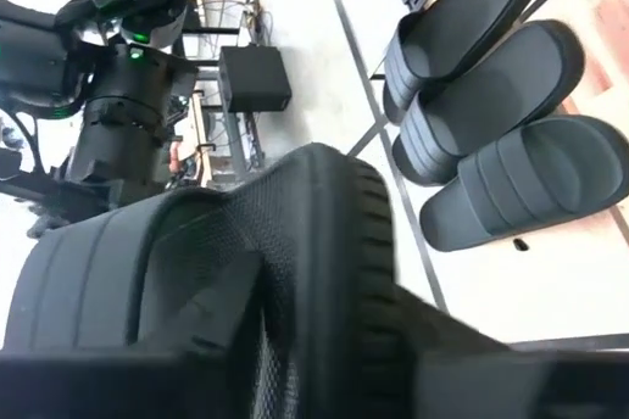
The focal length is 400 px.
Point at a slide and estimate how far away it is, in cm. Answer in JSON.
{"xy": [555, 173], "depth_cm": 34.1}
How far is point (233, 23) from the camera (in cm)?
481.3
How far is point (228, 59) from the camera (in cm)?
365.0
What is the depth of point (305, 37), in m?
3.297
